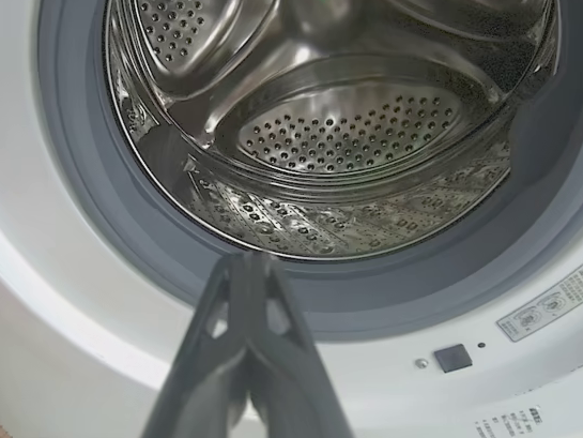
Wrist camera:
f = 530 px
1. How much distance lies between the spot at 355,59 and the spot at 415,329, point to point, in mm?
407 millimeters.
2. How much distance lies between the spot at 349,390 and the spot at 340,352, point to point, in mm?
40 millimeters.
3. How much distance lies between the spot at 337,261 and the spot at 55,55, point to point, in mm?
258 millimeters.
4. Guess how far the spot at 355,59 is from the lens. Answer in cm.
68.4 centimeters.
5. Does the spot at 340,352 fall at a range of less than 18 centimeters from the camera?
No.
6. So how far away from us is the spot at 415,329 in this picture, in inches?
15.4 inches.
